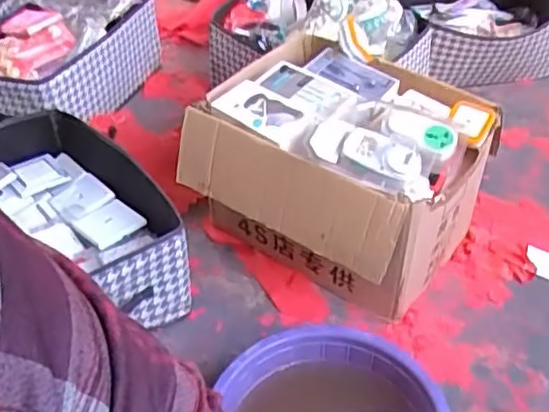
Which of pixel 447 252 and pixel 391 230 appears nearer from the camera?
pixel 391 230

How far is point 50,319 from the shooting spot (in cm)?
24.3

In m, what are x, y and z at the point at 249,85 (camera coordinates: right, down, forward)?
(-0.039, -0.191, 1.027)

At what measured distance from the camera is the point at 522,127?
4.486ft

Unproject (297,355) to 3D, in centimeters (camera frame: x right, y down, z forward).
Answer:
(3.1, 20.4, 87.9)

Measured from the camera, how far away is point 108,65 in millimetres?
1474

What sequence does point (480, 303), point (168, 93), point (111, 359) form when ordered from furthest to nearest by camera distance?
1. point (168, 93)
2. point (480, 303)
3. point (111, 359)

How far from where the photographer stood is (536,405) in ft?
2.942

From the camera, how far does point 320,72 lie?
3.492ft

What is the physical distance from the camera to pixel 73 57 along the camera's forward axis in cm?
139.0

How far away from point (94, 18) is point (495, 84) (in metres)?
0.950

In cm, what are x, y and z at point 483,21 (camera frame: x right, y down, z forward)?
(52.0, -45.9, 158.3)

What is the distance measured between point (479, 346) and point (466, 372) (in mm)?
53

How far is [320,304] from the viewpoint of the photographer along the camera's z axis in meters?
1.055

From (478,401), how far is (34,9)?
1.275m

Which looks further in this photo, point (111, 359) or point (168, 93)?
point (168, 93)

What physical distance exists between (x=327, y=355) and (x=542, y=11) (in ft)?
3.882

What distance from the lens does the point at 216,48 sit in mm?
1496

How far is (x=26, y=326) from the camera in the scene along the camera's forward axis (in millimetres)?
228

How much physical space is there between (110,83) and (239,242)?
1.864 feet

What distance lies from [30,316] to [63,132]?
1.008 metres

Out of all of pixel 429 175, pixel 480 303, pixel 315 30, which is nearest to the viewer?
pixel 429 175
